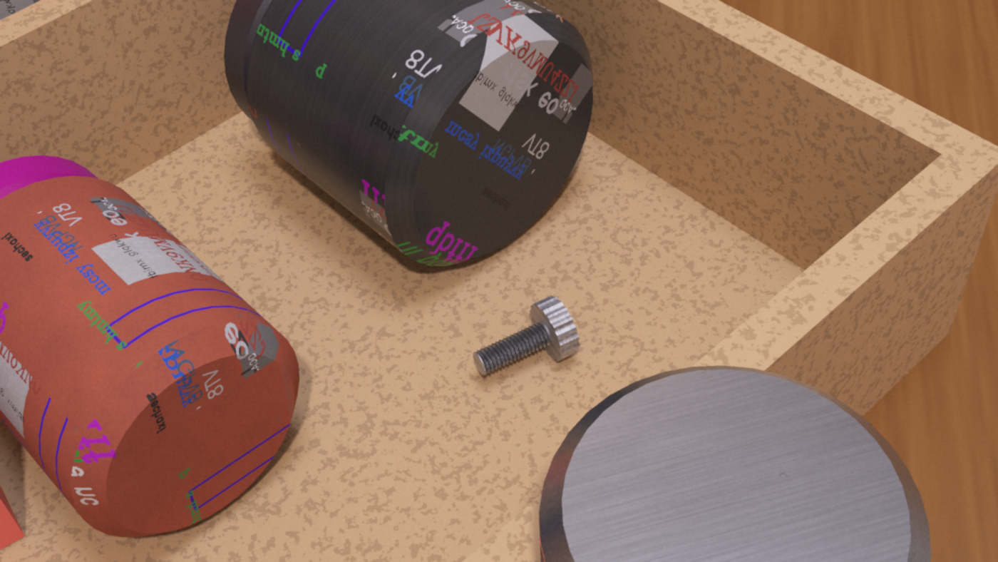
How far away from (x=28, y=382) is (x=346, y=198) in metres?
0.112

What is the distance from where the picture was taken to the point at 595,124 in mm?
447

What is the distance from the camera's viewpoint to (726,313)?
15.47 inches

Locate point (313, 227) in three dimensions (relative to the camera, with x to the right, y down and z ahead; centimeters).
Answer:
(-6.4, -1.8, 42.8)

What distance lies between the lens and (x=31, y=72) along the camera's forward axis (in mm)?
400

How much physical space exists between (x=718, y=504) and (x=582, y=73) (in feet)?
0.674

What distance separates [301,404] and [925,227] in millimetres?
187

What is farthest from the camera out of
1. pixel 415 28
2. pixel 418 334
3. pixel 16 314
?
pixel 418 334

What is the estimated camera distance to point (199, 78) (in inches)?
17.68

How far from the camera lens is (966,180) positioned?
0.325 m

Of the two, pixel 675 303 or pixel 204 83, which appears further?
pixel 204 83

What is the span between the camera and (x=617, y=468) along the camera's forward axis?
216 millimetres

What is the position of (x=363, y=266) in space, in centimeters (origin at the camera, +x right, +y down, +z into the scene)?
(-4.5, -0.5, 41.5)

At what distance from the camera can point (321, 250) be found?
0.421 metres

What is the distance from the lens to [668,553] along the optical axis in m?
0.205

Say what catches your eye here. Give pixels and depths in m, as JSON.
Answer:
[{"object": "jar", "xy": [418, 110], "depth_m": 0.350}]

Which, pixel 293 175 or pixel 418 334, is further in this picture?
pixel 293 175

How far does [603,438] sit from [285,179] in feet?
0.827
